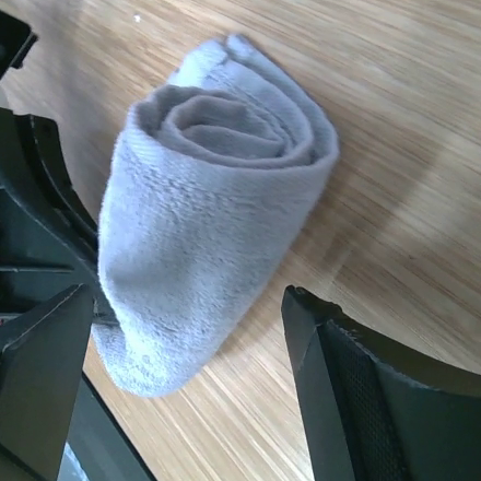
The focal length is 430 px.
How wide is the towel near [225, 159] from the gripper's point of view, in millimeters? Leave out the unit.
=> 63
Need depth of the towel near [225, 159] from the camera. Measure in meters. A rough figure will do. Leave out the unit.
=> 0.12
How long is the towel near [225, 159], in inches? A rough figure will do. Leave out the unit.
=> 5
